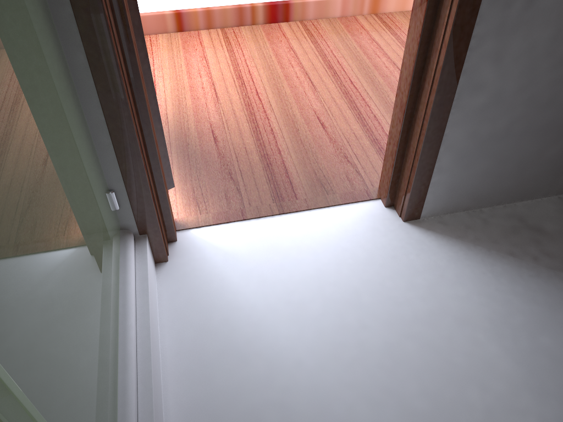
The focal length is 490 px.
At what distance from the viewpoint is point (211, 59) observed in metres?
2.35

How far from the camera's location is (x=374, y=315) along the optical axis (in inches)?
52.0

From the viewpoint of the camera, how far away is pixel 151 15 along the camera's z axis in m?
2.47

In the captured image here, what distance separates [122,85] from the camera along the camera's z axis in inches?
41.1

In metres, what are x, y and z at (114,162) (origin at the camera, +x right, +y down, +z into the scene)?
(-0.40, -0.12, 1.18)

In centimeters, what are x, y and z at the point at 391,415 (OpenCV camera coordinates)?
(25, 47, 113)

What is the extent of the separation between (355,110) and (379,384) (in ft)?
3.95

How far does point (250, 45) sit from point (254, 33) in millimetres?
135

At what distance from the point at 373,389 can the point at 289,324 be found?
268 mm

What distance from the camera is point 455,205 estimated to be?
1578 mm

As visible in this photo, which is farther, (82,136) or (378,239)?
(378,239)

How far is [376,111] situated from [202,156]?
753 mm

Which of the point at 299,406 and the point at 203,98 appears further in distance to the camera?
the point at 203,98

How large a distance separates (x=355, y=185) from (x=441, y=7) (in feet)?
2.24

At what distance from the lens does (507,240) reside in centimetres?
152

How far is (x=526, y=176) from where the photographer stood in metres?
1.56

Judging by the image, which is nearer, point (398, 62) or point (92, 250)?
point (92, 250)

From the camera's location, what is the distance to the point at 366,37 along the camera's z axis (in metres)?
2.52

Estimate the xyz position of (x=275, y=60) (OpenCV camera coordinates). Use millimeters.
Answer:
(-30, -726, 2347)

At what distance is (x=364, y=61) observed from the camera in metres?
2.34

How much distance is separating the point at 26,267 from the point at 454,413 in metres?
0.98

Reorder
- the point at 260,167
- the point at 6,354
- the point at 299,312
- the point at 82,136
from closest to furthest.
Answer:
the point at 6,354
the point at 82,136
the point at 299,312
the point at 260,167

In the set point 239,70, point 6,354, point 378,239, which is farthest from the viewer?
point 239,70
